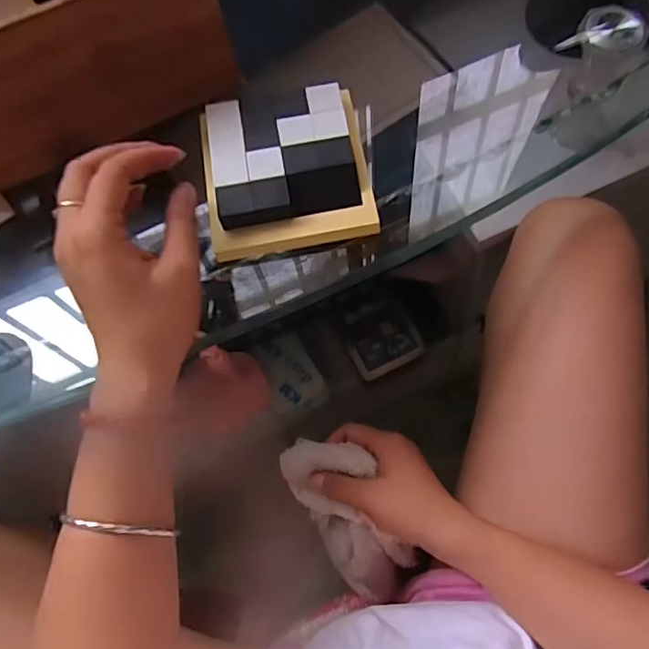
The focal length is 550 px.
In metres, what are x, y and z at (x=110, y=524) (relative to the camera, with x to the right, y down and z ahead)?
(-0.110, 0.104, 0.289)

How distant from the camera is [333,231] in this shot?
0.37m

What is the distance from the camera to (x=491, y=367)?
0.45 m

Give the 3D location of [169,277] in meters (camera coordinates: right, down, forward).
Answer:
(-0.083, -0.025, 0.309)

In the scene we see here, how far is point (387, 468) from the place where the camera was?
409 millimetres

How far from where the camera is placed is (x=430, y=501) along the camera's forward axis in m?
0.40

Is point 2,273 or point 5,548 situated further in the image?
point 2,273

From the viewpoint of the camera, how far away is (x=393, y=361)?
0.69m

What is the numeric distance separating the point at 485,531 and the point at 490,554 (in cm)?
1.6

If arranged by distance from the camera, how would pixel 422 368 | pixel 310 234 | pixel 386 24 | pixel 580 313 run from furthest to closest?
pixel 422 368 > pixel 386 24 > pixel 580 313 > pixel 310 234

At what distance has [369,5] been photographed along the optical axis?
1.879ft

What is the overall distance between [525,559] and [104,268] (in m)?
0.32

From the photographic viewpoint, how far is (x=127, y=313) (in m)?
0.30

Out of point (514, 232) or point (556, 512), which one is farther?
point (514, 232)

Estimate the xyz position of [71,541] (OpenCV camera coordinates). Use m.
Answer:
(-0.132, 0.114, 0.294)

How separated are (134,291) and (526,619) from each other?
0.33m

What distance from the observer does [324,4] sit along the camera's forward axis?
0.57m

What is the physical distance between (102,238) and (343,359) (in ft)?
1.60

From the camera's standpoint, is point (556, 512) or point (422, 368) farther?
point (422, 368)

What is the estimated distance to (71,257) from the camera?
0.979 feet

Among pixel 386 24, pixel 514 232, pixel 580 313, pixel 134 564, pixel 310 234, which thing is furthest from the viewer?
pixel 386 24

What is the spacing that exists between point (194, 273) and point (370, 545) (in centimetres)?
26.0

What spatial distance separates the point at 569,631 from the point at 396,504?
0.14 meters
